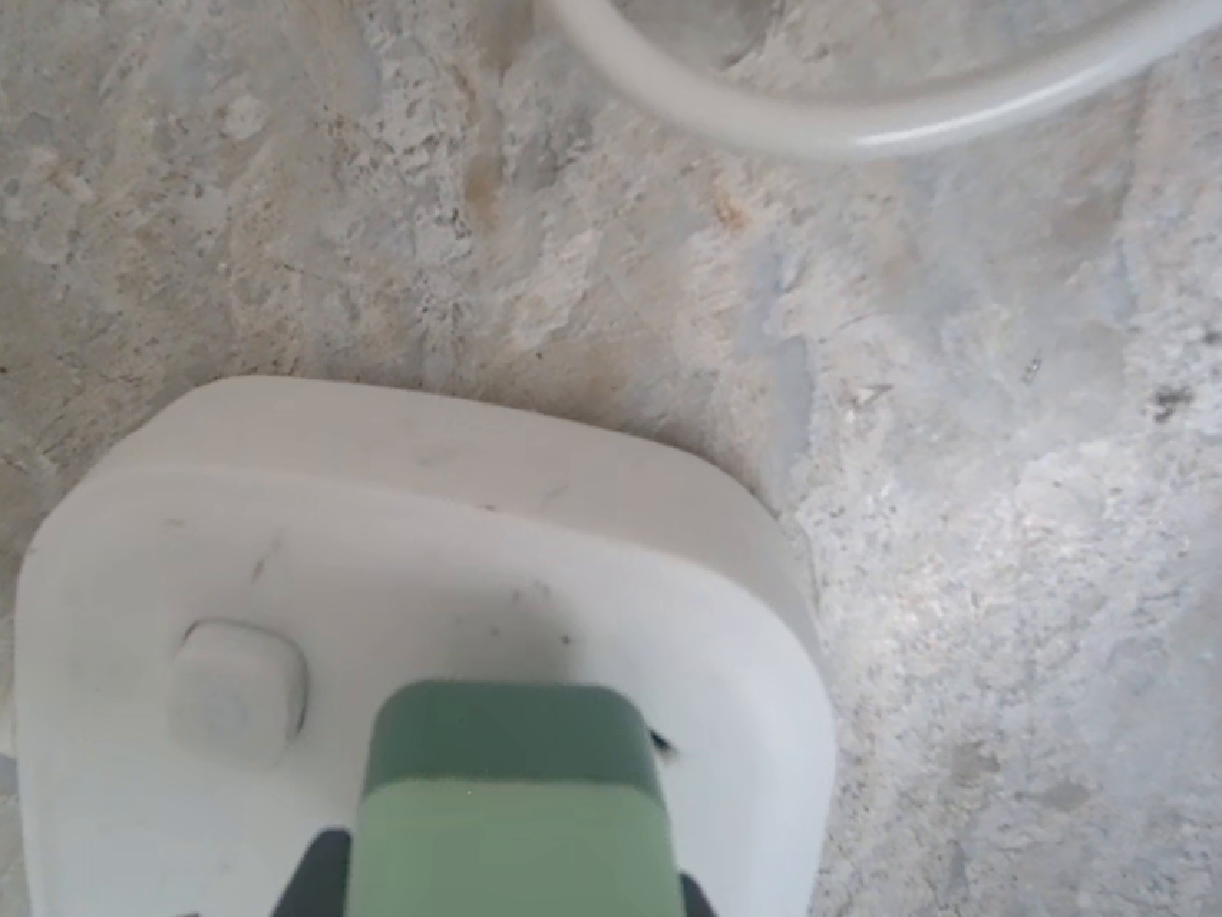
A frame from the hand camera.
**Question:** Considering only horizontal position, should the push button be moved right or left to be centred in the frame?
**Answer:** right

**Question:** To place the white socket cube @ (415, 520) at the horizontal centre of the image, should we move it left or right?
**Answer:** right

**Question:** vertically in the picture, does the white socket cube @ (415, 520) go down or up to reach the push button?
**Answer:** down

